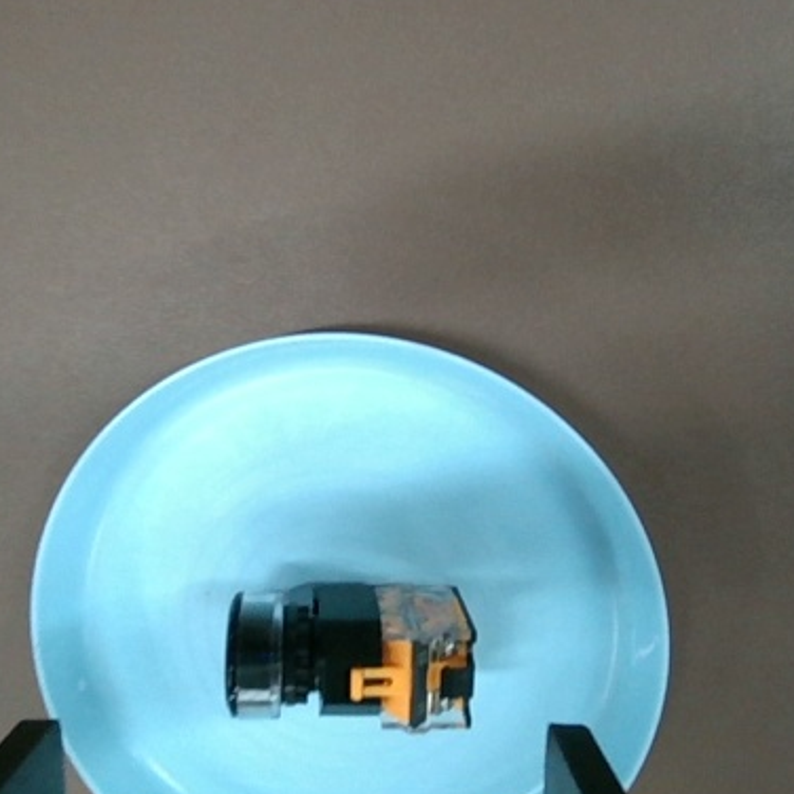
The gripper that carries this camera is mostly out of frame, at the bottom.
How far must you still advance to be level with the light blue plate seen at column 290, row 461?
0.078 m

